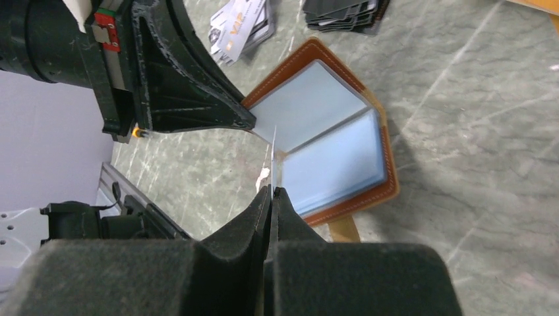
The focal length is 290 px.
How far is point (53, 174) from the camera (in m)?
0.628
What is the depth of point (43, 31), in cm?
15.3
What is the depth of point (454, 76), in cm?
19.3
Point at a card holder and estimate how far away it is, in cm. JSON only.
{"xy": [311, 103], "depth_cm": 21.6}
